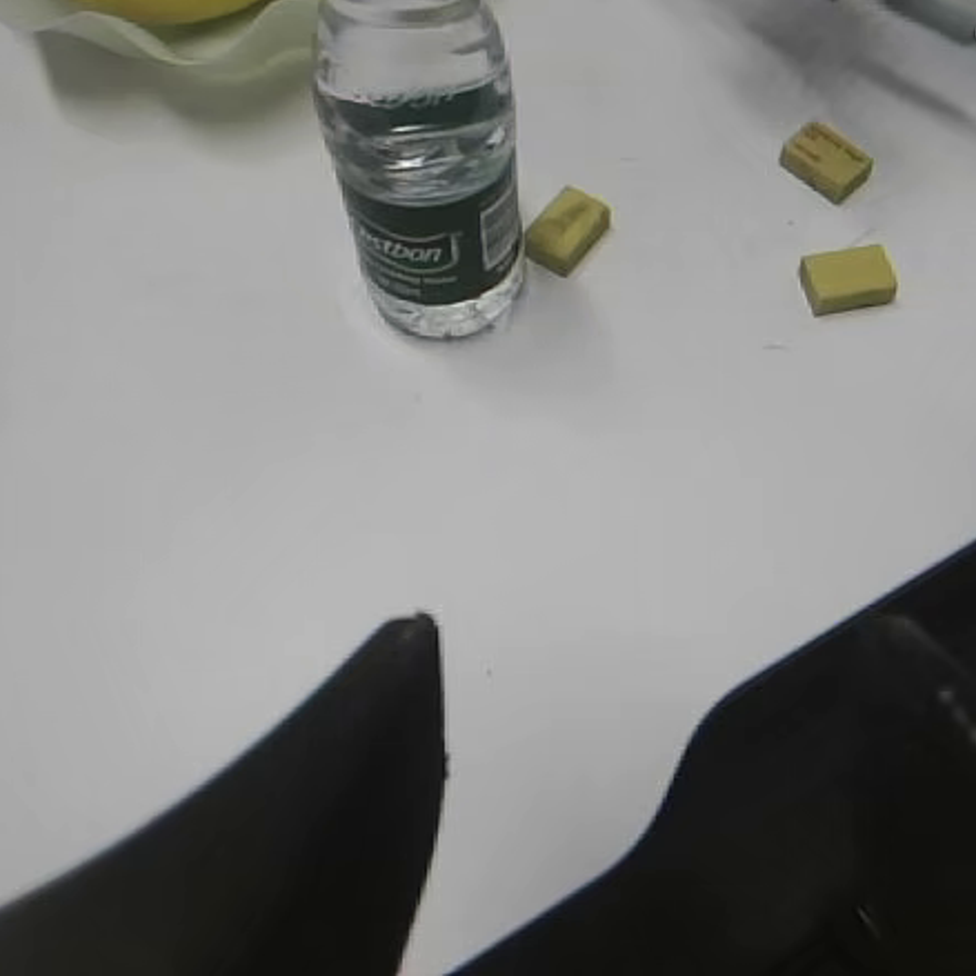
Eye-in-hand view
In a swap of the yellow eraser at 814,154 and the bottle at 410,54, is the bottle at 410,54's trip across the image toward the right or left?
Right
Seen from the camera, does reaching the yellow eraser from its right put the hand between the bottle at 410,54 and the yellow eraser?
No
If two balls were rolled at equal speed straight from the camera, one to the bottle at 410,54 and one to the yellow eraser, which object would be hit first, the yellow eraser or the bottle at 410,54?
The bottle
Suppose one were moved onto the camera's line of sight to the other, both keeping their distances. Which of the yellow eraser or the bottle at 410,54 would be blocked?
The yellow eraser
